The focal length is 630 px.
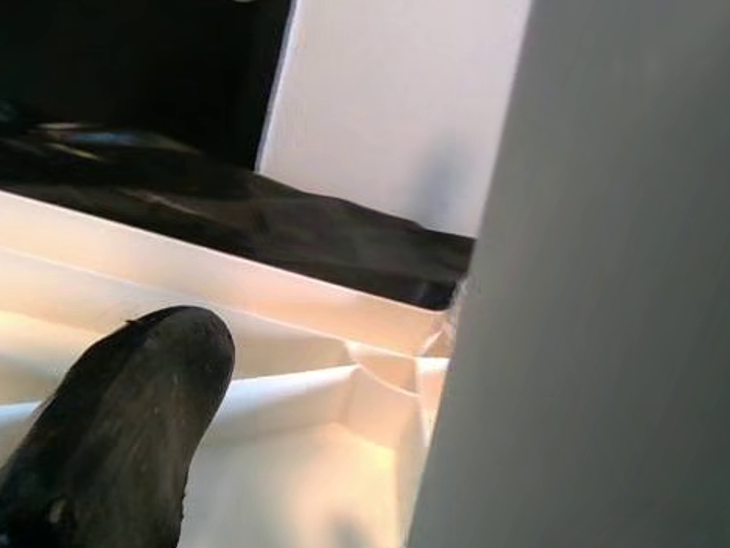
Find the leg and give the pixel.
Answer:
(668,288)

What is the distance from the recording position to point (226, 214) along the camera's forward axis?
507 millimetres

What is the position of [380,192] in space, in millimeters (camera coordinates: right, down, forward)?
(13, -75, 582)

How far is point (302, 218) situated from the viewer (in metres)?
0.53

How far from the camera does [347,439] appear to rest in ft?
0.88

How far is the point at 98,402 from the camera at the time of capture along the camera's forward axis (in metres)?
0.07

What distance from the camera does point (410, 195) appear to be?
57.8cm

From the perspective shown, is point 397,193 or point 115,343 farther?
point 397,193

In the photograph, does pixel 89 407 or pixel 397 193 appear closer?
pixel 89 407

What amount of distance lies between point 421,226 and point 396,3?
0.20 m

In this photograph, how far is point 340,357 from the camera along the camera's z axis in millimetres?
273

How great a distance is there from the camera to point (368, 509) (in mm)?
245

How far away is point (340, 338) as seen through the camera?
0.28 meters

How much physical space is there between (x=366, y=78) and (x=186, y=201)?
198 mm

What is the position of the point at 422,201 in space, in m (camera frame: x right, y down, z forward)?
(0.052, -0.066, 0.578)

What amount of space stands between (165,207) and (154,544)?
17.46 inches

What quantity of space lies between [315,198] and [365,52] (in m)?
0.14
